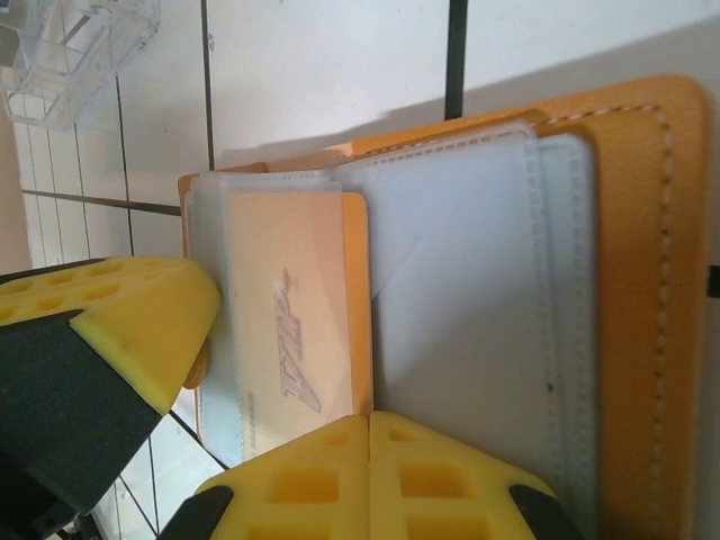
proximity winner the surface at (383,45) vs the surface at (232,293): The surface at (383,45).
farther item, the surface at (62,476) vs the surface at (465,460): The surface at (62,476).
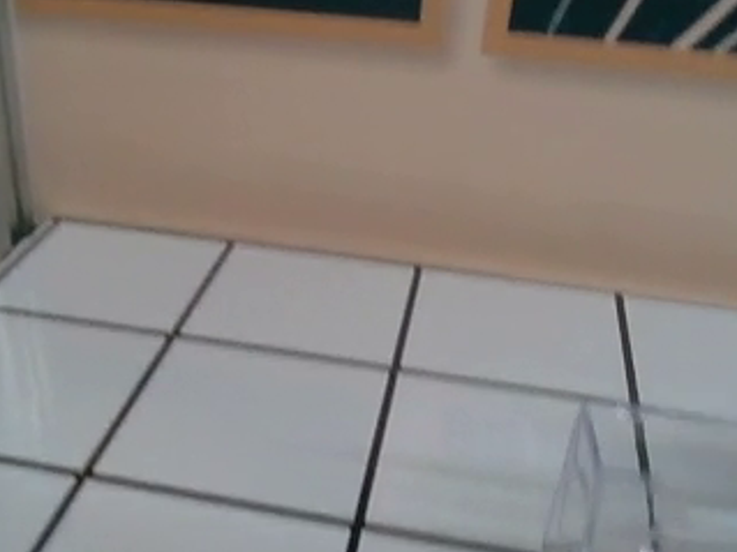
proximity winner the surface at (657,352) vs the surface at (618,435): The surface at (618,435).
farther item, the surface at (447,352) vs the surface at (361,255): The surface at (361,255).
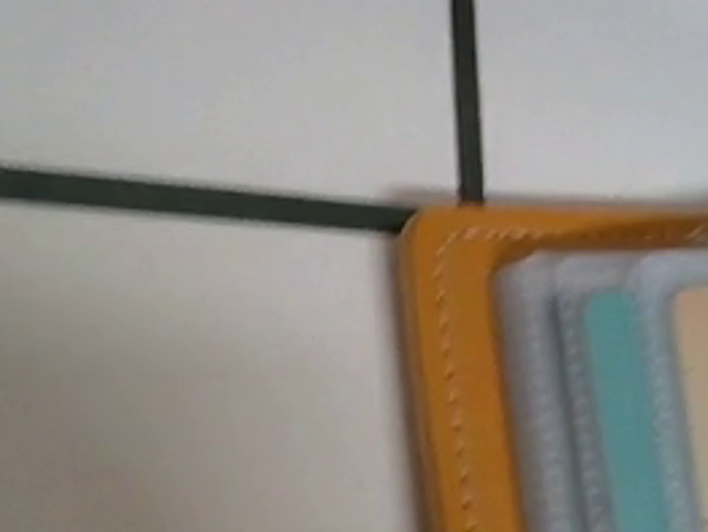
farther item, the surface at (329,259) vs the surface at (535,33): The surface at (535,33).
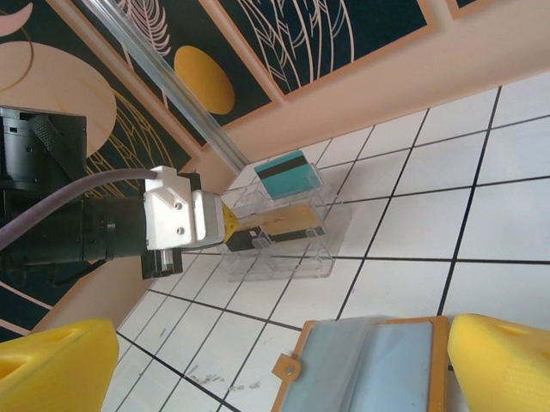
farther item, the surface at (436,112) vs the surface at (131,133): The surface at (131,133).
